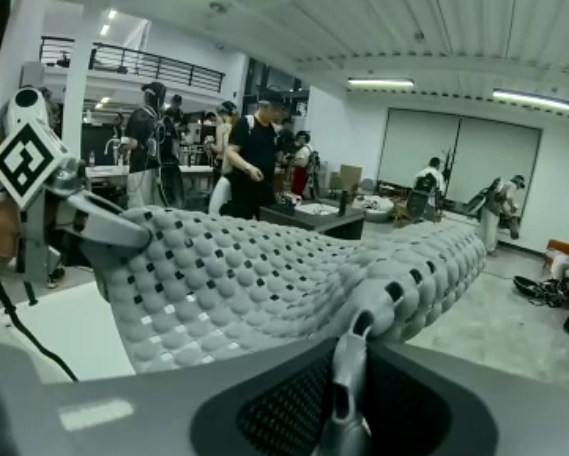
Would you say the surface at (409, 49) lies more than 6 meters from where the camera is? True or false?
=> False.
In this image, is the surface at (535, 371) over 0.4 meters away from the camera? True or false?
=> True.
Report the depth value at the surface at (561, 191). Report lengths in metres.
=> 2.34 meters.
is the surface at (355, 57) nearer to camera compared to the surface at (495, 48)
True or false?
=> False.
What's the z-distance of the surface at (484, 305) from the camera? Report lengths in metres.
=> 1.73 meters.
